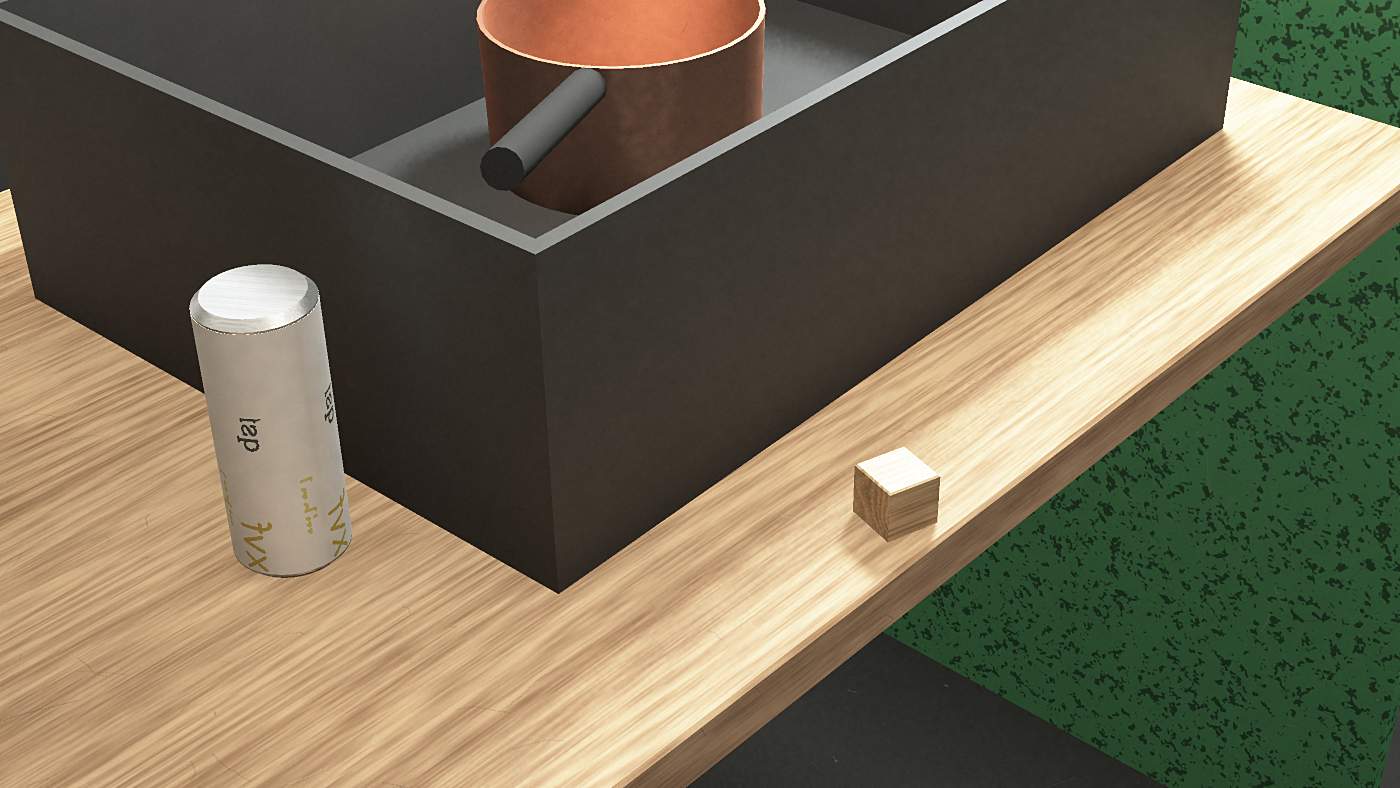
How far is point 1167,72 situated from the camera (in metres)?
1.145

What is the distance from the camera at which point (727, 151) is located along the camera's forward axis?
33.01 inches

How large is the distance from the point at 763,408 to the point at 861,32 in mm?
506

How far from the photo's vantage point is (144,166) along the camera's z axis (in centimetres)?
93.7

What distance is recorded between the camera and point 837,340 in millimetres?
965

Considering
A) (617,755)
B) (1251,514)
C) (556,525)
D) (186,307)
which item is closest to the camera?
(617,755)

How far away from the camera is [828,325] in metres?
0.953

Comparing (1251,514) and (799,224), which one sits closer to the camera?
(799,224)

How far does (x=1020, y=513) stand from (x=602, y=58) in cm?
47.1

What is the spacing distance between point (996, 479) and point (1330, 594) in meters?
0.733

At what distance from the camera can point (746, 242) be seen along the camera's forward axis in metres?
0.874

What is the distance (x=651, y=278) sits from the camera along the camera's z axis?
0.829 metres

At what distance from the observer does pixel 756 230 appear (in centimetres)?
87.6

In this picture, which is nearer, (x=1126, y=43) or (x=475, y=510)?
(x=475, y=510)

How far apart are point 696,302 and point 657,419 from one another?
0.055 m

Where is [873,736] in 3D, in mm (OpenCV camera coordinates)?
(162, 319, 1830)

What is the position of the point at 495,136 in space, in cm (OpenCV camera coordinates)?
(-12.1, -15.3, 116.5)
